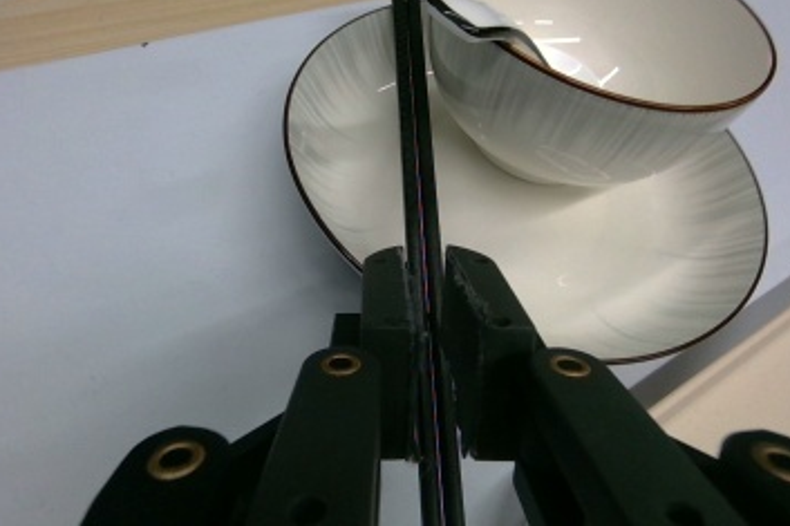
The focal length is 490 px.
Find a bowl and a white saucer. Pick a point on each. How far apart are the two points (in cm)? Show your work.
Bowl: pixel (661, 59), depth: about 18.8 cm
White saucer: pixel (632, 260), depth: about 18.5 cm
Gap across the image: about 8.0 cm
Depth gap = 18.8 - 18.5 = 0.3 cm
Total distance = sqrt(gap across the image^2 + depth gap^2) = sqrt(8.0^2 + 0.3^2) = 8.0 cm
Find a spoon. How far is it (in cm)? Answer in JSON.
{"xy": [480, 25], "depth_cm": 11.0}
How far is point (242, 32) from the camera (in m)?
0.240
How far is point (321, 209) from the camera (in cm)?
16.2
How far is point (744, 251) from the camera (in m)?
0.169
